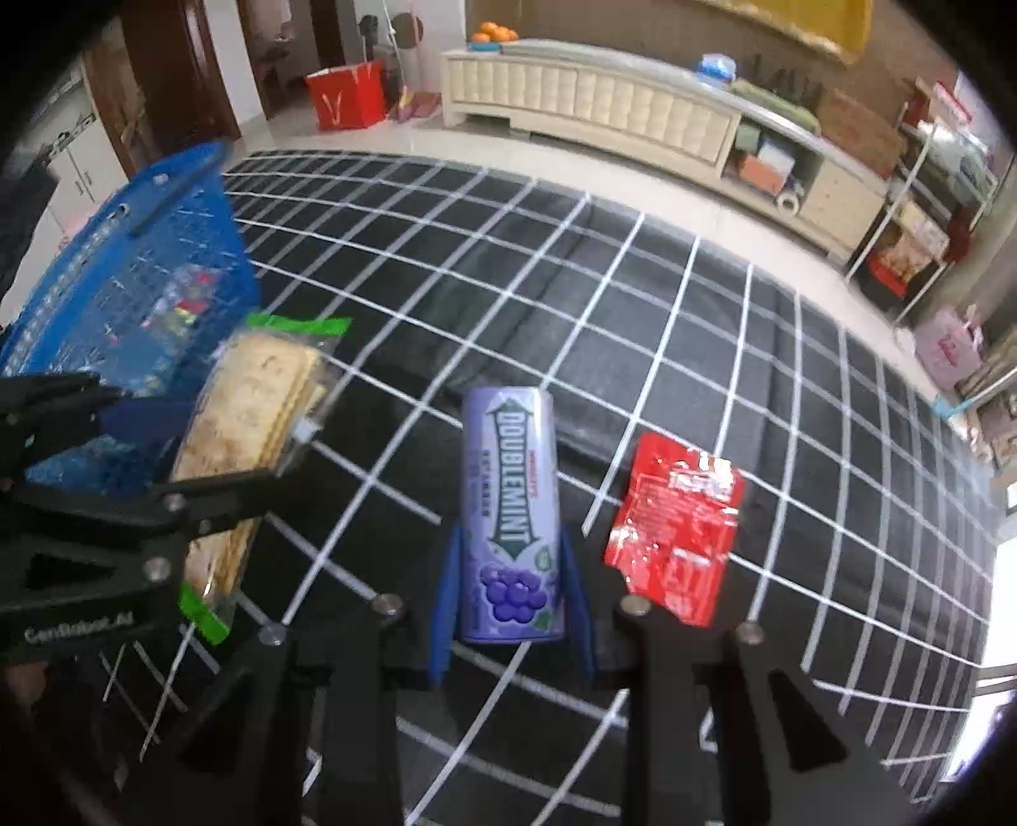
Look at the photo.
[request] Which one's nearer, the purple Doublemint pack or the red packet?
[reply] the purple Doublemint pack
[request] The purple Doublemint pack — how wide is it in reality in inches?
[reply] 1.1in
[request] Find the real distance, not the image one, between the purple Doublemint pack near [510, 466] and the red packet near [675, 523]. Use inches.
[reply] 4.0in
